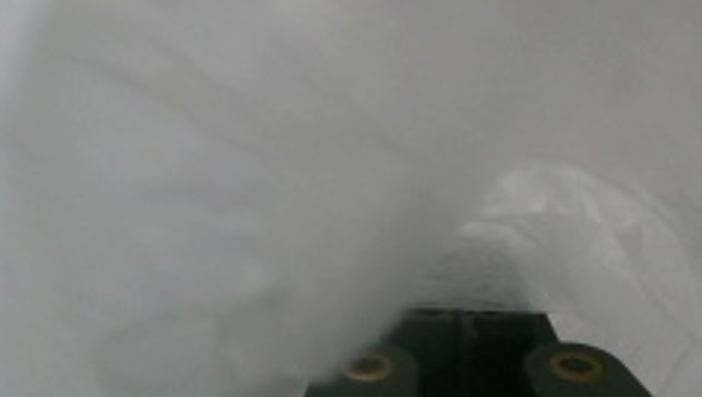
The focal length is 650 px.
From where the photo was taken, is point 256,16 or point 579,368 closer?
point 579,368

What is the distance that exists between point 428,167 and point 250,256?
0.120ft

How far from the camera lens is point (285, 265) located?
117 mm

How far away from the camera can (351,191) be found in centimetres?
12.0

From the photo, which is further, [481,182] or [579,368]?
[481,182]

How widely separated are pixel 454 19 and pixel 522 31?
0.013 metres

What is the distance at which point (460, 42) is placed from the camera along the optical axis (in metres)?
0.120

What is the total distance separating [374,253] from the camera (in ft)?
0.391

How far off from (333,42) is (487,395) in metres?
0.069

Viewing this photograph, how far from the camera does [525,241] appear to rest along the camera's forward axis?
0.119 m

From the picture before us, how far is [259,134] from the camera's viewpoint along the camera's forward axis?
0.387ft

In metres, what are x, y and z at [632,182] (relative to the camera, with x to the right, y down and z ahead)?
(0.054, -0.003, 0.120)

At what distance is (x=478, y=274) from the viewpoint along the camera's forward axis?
119 millimetres

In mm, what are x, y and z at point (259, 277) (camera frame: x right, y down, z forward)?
(-16, 14, 116)

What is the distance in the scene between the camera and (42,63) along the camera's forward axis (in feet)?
0.453

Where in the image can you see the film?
(339, 164)

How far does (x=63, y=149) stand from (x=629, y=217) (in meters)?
0.113
